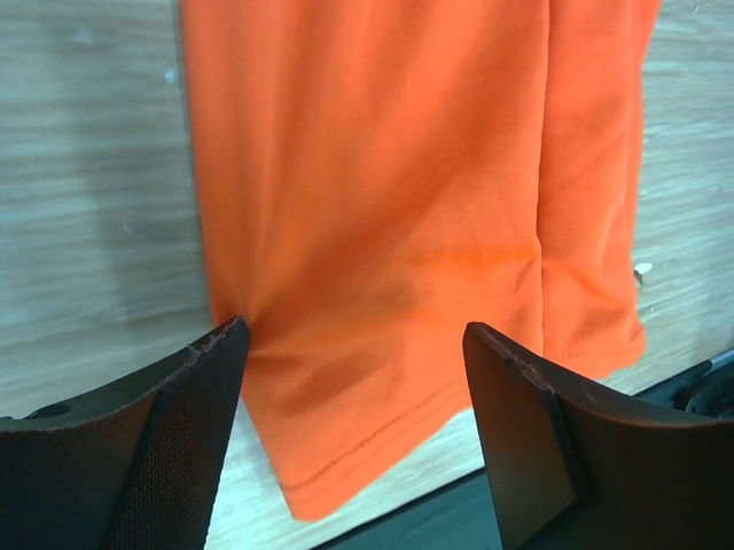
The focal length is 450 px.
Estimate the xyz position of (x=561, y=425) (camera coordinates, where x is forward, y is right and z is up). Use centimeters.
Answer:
(8.0, 3.5, -2.7)

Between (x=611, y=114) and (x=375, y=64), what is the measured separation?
106 mm

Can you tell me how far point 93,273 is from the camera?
0.126 meters

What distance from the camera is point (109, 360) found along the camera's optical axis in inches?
5.32

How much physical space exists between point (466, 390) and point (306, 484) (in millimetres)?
82

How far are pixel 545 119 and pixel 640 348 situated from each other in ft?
0.500

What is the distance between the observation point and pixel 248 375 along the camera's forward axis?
0.511 ft

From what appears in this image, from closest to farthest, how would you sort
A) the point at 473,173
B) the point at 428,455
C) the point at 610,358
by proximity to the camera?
the point at 473,173 < the point at 428,455 < the point at 610,358

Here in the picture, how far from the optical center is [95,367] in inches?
5.28

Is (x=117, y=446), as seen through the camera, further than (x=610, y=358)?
No

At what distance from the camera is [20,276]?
11.8 centimetres

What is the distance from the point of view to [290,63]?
0.436 feet

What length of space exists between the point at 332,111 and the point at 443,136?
0.143 feet

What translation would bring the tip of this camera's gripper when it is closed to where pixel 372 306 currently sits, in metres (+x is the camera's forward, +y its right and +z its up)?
(0.018, 0.005, 0.007)

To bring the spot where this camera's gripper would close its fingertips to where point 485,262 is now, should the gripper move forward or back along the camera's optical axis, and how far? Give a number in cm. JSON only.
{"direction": "forward", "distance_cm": 3.5}

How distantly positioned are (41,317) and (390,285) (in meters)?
0.109

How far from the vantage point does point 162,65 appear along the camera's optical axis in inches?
4.65

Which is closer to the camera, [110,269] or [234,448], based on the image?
[110,269]

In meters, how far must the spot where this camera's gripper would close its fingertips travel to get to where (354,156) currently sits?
0.059

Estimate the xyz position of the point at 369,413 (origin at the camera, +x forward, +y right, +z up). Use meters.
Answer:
(0.178, 0.001, -0.054)

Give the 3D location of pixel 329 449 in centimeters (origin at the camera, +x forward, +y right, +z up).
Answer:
(17.3, -1.5, -6.6)

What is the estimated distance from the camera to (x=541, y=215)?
193 mm

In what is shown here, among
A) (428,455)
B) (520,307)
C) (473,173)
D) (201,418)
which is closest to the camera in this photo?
(201,418)

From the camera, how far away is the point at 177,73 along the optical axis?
0.120 metres

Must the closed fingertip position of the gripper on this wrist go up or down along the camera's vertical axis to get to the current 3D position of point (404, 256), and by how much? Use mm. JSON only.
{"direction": "up", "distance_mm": 26}

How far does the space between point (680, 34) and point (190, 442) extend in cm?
26.3
